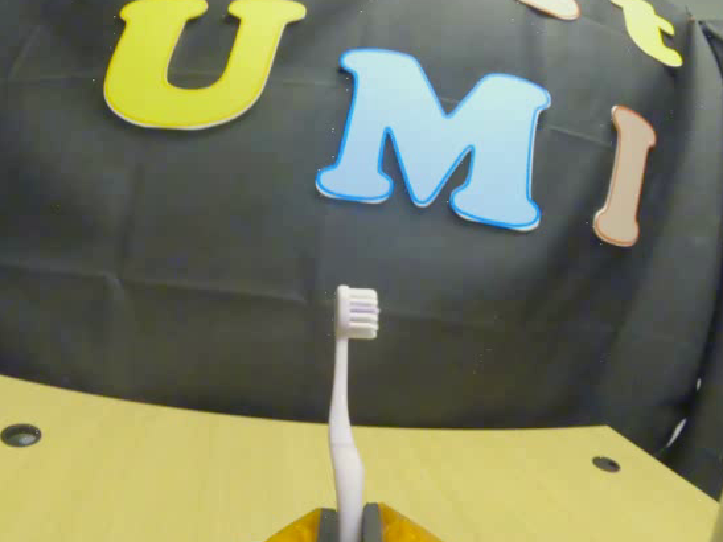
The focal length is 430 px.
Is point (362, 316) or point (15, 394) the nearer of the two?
point (362, 316)

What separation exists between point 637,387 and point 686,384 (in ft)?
0.452

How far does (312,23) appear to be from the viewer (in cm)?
68.9

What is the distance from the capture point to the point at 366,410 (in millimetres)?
748

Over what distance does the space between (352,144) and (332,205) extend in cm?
12.8

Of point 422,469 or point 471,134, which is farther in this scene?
point 471,134

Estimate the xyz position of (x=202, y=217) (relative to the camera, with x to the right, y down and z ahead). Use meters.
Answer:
(-0.263, -0.107, 0.670)

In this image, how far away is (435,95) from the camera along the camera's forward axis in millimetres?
747

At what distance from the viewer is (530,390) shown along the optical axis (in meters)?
0.839

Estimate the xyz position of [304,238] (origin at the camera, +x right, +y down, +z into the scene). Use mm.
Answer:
(-96, -64, 713)

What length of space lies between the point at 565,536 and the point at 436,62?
0.912 m

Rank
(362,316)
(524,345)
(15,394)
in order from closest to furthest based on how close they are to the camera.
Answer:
1. (362,316)
2. (15,394)
3. (524,345)

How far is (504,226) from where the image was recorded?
79.4 centimetres

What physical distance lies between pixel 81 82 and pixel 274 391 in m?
0.770

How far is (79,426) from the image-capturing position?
1.456 feet

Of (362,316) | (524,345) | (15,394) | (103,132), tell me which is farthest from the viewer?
(524,345)

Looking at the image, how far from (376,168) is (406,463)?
21.39 inches

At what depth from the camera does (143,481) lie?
0.373m

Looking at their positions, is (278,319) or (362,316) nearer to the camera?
(362,316)

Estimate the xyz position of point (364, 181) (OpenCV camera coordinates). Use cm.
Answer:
(0.6, -17.7, 72.4)

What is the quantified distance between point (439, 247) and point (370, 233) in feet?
0.434

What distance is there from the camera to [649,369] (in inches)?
29.10

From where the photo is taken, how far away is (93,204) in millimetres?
618
